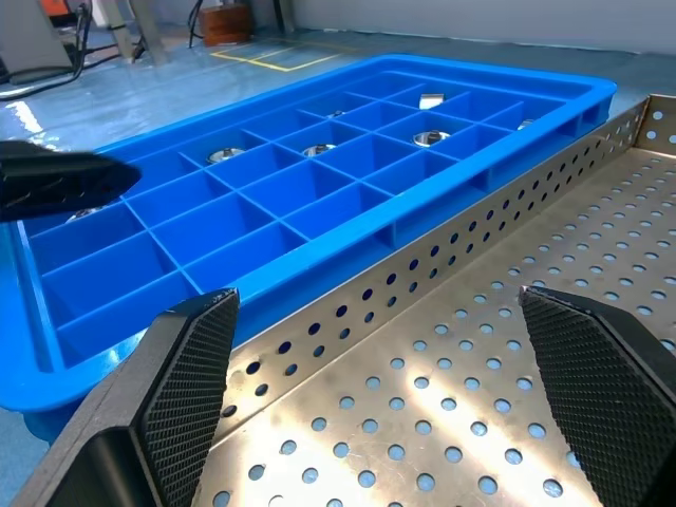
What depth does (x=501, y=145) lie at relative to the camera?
25.4 cm

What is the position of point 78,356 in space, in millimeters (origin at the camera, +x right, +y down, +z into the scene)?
(-108, 45, 180)

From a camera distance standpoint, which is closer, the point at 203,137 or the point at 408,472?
the point at 408,472

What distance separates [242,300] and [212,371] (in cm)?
8.2

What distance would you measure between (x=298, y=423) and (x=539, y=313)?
0.13 meters

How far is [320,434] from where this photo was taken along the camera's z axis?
7.20 inches

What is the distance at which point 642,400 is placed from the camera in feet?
0.21

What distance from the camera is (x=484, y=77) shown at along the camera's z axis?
0.39 metres

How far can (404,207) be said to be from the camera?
0.21m

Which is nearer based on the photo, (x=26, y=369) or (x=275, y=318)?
(x=26, y=369)

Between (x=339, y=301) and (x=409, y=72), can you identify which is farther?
(x=409, y=72)

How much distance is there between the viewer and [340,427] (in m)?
0.18

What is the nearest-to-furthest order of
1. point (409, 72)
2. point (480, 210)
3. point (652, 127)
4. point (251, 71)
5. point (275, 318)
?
point (275, 318)
point (480, 210)
point (652, 127)
point (409, 72)
point (251, 71)

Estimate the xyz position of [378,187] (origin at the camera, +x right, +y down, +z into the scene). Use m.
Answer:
(0.033, -0.044, 0.283)

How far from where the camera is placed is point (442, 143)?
1.028ft

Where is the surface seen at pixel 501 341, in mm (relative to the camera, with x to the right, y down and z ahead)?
(87, 46, 212)

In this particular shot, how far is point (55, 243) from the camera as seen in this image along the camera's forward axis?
251 millimetres

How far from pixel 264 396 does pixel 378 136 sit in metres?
0.23

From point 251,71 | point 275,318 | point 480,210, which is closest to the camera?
point 275,318

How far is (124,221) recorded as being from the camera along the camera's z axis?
274 millimetres

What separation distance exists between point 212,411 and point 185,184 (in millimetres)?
245

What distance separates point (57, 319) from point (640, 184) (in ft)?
1.29

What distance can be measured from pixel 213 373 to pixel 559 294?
0.248ft
